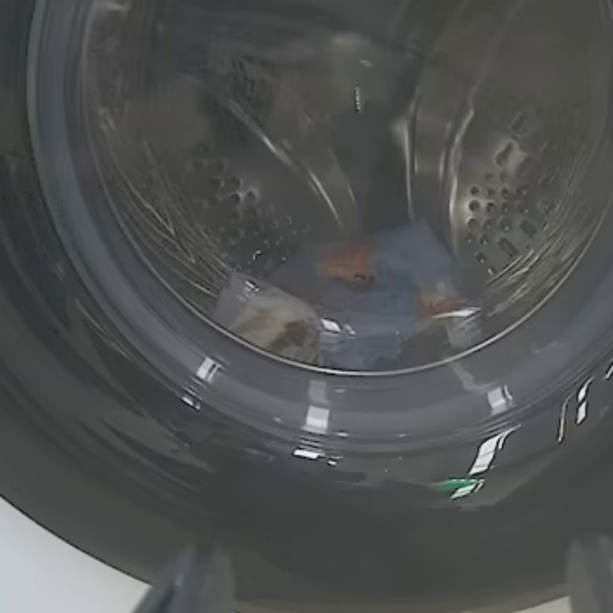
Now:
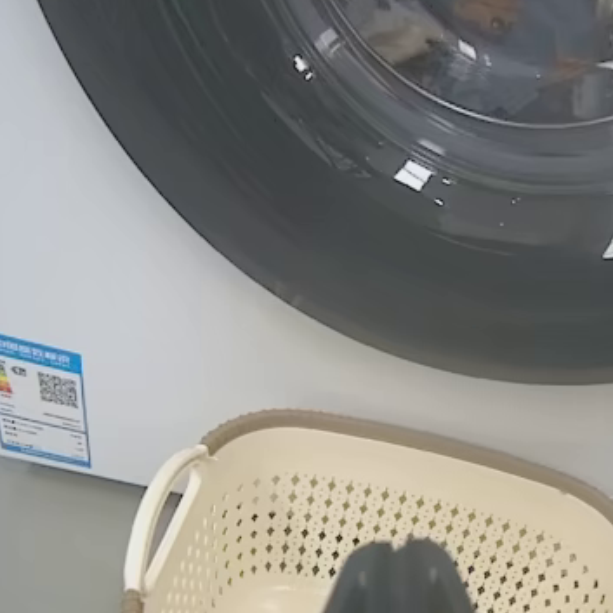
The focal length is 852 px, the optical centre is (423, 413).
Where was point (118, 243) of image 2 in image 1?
[39, 581]
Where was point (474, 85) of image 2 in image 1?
[348, 350]
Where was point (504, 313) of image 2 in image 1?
[431, 559]
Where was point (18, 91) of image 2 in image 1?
out of view
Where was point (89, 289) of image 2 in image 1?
out of view
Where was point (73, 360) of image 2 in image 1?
out of view
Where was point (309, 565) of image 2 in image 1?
out of view
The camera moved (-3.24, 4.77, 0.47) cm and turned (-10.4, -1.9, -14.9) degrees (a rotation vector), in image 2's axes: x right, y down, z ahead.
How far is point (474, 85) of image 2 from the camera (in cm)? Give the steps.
Match in image 1: (348, 350)
Lens distortion: small
Corrected for the turn = (348, 350) rotated by (10.4, 1.9, 14.9) degrees = (414, 178)
Shift in y = 178 - 85 = 93 px
Pixels from centre = 178 - 413 = -235 px
Depth = (focal length * move down - pixels from centre * move ahead) / shift = (852 * 4.77 - (-235) * 0.47) / 93 = (4064.04 - (-110.45)) / 93 = 4174.49 / 93 = 44.9 cm
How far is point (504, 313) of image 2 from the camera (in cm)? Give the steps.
Match in image 1: (431, 559)
Lens distortion: small
Corrected for the turn = (431, 559) rotated by (10.4, 1.9, 14.9) degrees = (441, 405)
Shift in y = 405 - 313 = 92 px
Pixels from centre = 405 - 413 = -8 px
Depth = (focal length * move down - pixels from centre * move ahead) / shift = (852 * 4.77 - (-8) * 0.47) / 92 = (4064.04 - (-3.76)) / 92 = 4067.8 / 92 = 44.2 cm
